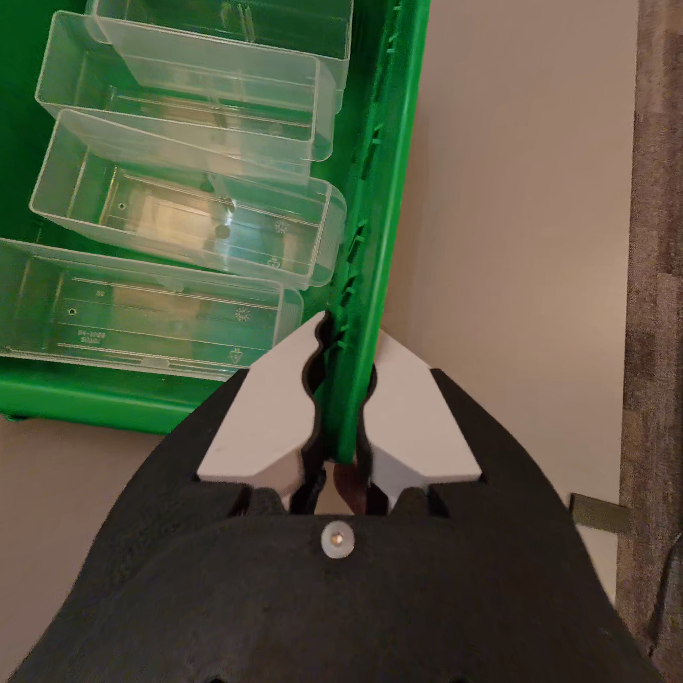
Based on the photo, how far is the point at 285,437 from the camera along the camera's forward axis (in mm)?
72

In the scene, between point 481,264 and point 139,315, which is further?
point 481,264

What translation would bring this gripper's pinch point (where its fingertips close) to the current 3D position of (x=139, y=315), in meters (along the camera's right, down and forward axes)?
(-0.128, -0.002, 0.028)

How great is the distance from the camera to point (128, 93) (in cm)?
19.0

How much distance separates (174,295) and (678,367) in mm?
1510

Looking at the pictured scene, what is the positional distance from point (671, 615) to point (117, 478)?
5.226 feet

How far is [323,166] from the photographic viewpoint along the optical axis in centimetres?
19.3

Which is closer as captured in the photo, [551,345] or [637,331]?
[551,345]

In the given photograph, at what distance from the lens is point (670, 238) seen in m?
1.03

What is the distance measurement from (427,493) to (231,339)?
0.16 meters

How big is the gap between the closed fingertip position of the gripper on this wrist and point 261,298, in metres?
0.07

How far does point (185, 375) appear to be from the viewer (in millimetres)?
167

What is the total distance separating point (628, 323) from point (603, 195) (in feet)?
3.55

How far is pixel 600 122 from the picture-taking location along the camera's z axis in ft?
0.77

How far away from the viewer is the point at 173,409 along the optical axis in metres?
0.13

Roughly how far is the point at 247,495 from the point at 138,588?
21 millimetres

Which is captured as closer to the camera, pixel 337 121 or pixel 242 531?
pixel 242 531

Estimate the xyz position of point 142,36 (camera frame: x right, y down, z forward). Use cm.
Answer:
(-11.2, -17.1, 16.0)

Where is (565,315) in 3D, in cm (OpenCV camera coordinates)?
(16.8, -2.0, 21.4)

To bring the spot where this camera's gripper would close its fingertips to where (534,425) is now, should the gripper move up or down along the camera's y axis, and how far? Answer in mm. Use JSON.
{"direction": "down", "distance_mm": 75}

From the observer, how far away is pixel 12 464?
166 millimetres

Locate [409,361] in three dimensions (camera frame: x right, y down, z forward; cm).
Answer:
(2.3, 0.7, 9.8)

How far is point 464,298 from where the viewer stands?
207 mm

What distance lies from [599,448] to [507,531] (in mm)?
221

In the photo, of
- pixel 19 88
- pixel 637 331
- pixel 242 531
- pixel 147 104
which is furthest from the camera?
pixel 637 331

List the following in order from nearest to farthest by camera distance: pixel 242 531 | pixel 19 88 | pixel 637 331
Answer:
pixel 242 531
pixel 19 88
pixel 637 331

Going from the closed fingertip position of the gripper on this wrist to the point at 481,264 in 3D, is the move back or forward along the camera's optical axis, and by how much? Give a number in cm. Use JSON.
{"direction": "forward", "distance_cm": 5.9}
